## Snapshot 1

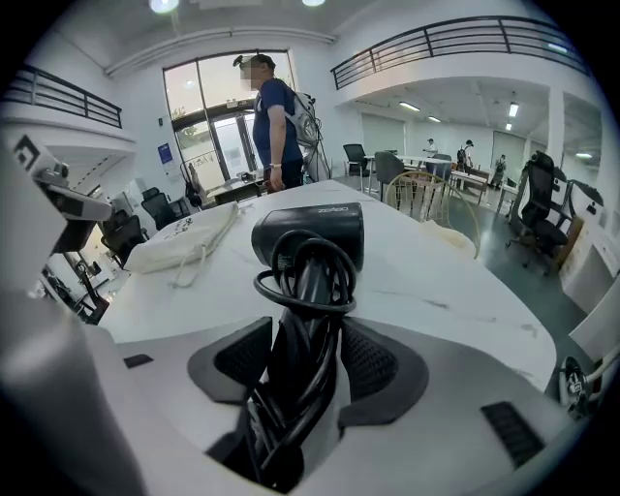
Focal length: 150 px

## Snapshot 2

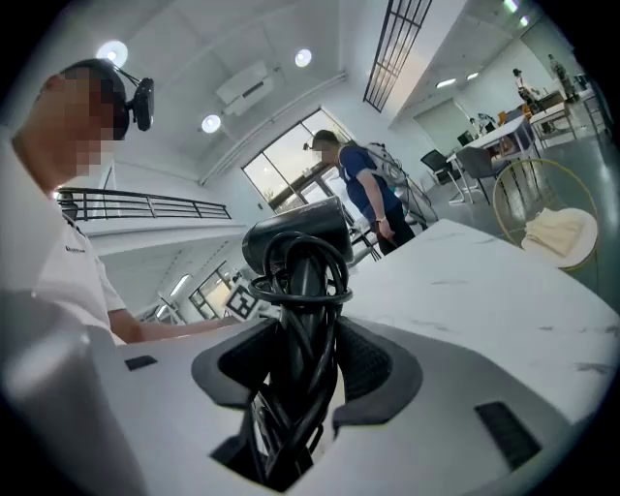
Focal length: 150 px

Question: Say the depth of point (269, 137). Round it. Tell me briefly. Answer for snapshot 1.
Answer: About 80 centimetres.

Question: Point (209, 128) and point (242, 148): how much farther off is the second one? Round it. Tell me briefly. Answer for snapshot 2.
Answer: By about 118 centimetres.

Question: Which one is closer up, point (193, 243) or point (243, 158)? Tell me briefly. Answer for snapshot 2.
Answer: Point (193, 243), by the look of it.

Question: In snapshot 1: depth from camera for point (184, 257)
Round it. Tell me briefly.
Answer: 24 centimetres from the camera.

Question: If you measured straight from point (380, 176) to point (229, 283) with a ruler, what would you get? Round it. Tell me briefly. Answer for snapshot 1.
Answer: About 210 centimetres apart.

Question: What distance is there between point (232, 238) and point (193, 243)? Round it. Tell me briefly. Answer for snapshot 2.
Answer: Best guess: 144 centimetres.

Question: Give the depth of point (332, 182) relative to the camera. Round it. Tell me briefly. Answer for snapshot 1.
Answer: Around 52 centimetres.

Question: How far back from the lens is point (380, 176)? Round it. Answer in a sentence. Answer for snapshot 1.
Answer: Its depth is about 171 centimetres.

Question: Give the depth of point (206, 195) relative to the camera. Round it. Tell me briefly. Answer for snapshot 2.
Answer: 420 centimetres or so.

